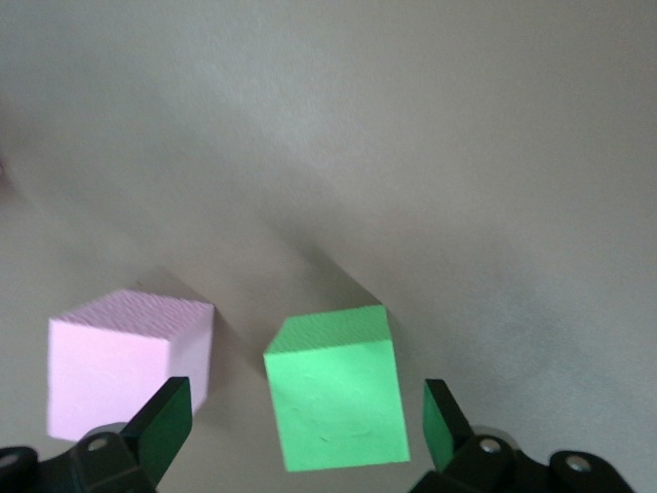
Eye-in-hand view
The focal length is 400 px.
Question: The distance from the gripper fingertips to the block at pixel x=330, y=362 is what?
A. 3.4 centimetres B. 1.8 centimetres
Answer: B

